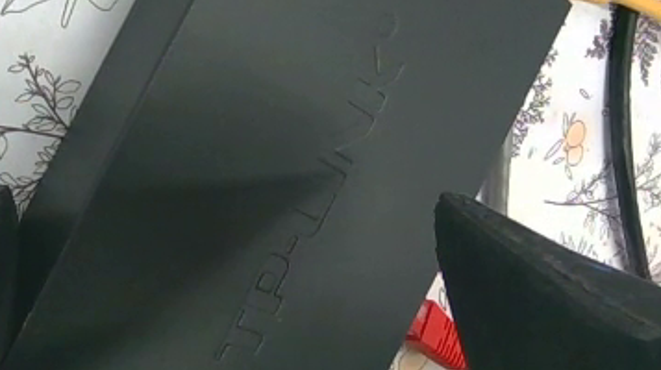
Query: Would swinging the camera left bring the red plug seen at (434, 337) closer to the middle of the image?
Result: No
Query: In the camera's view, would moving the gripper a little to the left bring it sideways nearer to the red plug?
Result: No
